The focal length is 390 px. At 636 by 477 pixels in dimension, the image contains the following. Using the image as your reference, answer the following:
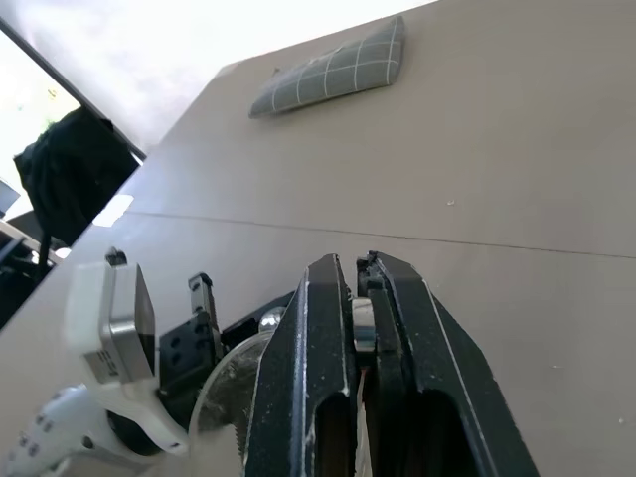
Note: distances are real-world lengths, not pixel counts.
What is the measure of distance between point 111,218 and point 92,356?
580 millimetres

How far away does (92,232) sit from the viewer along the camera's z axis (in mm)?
671

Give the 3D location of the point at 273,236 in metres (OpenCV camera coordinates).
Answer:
(-0.041, -0.001, 0.397)

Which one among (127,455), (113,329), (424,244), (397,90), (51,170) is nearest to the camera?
(113,329)

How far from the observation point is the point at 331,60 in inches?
19.23

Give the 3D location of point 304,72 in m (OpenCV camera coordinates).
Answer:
(-0.012, -0.213, 0.505)

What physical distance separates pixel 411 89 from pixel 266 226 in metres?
0.22

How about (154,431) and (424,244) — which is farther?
(424,244)

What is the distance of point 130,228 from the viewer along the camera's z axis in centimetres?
59.5

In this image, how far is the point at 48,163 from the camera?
1117mm

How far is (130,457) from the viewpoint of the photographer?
0.21m

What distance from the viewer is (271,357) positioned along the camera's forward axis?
64mm

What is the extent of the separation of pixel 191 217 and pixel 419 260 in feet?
1.07

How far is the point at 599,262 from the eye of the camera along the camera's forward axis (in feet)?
0.75

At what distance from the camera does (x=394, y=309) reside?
72 millimetres

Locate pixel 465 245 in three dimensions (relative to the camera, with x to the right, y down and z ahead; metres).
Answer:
(0.109, 0.007, 0.281)

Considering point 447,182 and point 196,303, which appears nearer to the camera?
point 196,303

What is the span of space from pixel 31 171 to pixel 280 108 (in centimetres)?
101.2

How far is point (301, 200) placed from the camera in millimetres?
410

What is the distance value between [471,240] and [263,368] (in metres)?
0.25

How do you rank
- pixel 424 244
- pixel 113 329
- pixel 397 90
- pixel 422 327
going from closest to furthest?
pixel 422 327 → pixel 113 329 → pixel 424 244 → pixel 397 90

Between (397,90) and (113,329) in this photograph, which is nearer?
(113,329)

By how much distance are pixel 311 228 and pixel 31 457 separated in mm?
259
